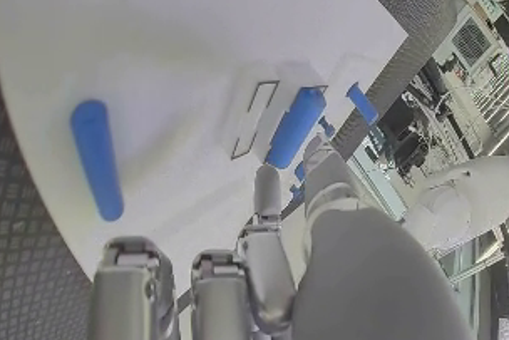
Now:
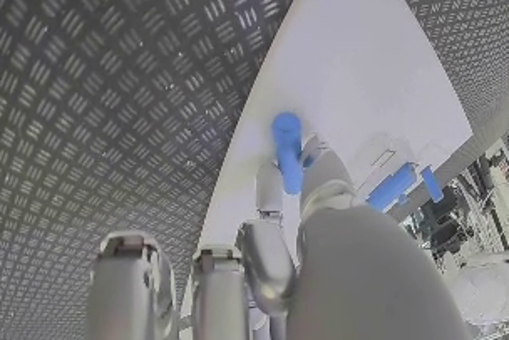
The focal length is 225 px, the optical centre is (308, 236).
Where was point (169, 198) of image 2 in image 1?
[29, 259]
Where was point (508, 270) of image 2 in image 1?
[470, 184]
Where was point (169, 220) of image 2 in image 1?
[45, 274]
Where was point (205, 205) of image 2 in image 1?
[69, 243]
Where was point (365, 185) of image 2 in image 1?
[259, 134]
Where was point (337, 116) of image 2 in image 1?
[159, 75]
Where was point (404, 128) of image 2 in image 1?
[290, 47]
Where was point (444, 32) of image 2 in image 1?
out of view
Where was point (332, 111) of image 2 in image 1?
[146, 74]
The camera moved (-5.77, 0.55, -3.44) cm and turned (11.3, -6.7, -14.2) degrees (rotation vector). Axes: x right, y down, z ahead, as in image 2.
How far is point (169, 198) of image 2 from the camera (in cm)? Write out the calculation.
Match in image 1: (29, 259)
Lens distortion: too large to triangulate
Depth ≈ 11.3 cm
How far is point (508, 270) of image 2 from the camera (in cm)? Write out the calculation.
Match in image 1: (470, 184)
Lens distortion: too large to triangulate
Depth ≈ 32.1 cm
